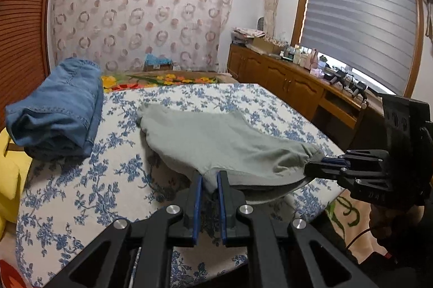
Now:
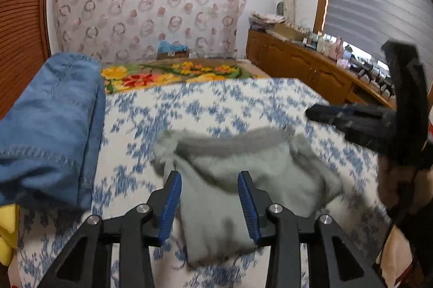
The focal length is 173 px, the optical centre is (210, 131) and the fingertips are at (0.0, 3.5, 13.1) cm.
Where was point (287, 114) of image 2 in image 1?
[237, 106]
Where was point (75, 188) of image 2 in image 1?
[83, 138]
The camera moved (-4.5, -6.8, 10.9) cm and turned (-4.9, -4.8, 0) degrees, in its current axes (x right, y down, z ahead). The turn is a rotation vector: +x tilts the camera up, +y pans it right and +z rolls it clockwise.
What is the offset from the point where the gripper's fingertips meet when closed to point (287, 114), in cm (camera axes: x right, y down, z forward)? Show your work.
Same point in image 1: (237, 106)
Lens distortion: too large to triangulate
Depth ≈ 32.2 cm
Right of the camera ≈ 15.3 cm
Down from the camera ≈ -3.5 cm
From the fingertips = (right, down, depth) − fingertips = (15.3, -3.5, 32.2) − (0.0, 3.5, 13.1) = (15.3, -7.0, 19.1) cm
Would the fingertips close on that exact spot? no
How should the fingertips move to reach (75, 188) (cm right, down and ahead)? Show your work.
Same point in image 1: (83, 138)
Lens distortion: too large to triangulate
Depth ≈ 12.9 cm
Right of the camera ≈ -13.9 cm
Down from the camera ≈ 5.8 cm
From the fingertips = (right, down, depth) − fingertips = (-13.9, 5.8, 12.9) − (0.0, 3.5, 13.1) = (-13.9, 2.3, -0.2) cm
Would the fingertips close on that exact spot? no
